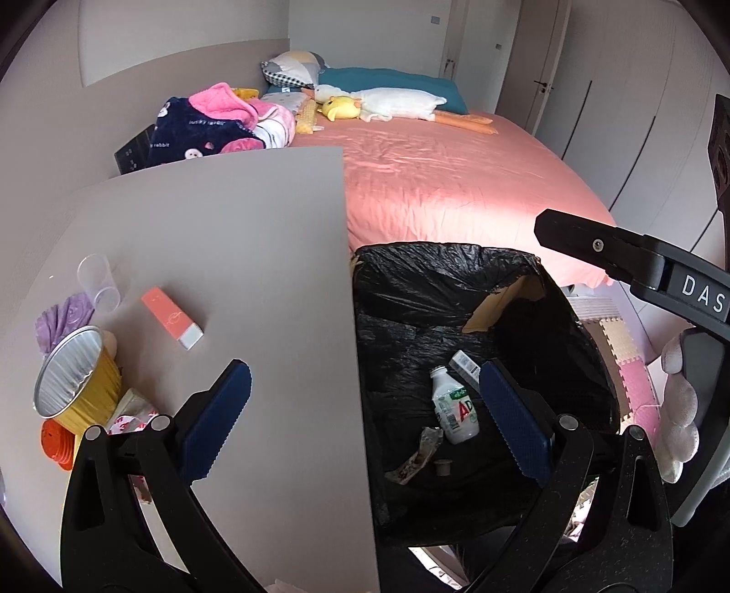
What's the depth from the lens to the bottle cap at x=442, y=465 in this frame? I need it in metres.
about 0.373 m
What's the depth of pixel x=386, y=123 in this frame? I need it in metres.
about 1.301 m
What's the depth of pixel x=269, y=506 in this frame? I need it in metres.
about 0.125 m
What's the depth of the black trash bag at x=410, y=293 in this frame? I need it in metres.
about 0.450 m
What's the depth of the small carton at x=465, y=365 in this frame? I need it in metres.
about 0.480 m
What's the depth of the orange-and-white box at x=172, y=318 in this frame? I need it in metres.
about 0.176 m
